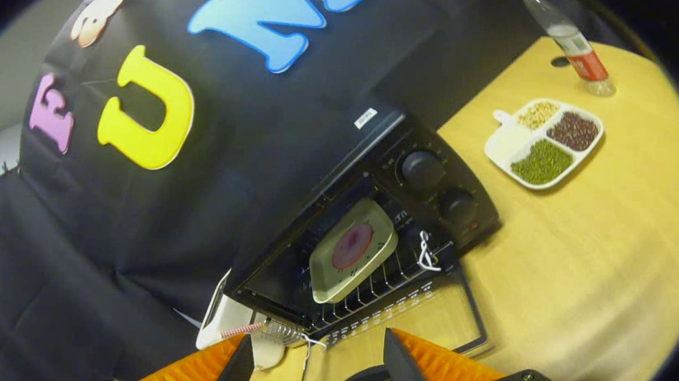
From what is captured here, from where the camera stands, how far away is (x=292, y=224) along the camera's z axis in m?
0.26

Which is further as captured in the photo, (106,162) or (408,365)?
(106,162)

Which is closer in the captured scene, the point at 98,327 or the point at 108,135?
the point at 108,135

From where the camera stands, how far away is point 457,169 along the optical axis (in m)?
0.23

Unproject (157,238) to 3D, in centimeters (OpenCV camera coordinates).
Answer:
(-53.1, 14.3, 62.8)

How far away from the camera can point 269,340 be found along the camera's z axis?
1.291ft

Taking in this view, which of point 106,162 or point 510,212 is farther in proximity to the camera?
point 106,162

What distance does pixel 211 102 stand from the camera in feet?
1.59

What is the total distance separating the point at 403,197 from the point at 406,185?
0.01 m

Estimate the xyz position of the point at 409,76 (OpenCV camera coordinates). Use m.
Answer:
(0.146, -0.269, 0.485)

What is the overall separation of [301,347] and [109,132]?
0.73 metres

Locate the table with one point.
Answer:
(607, 254)

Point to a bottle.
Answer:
(566, 35)

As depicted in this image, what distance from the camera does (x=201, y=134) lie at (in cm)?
51.3

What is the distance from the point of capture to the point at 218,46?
42.6 cm

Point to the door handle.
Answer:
[369, 378]

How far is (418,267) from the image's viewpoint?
25.7 cm

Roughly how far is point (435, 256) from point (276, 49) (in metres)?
0.50

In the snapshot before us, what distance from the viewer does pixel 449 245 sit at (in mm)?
271

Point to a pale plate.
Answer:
(353,248)

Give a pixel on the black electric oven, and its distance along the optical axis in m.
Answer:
(434, 171), 0.221 m

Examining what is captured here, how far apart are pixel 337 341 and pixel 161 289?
714mm
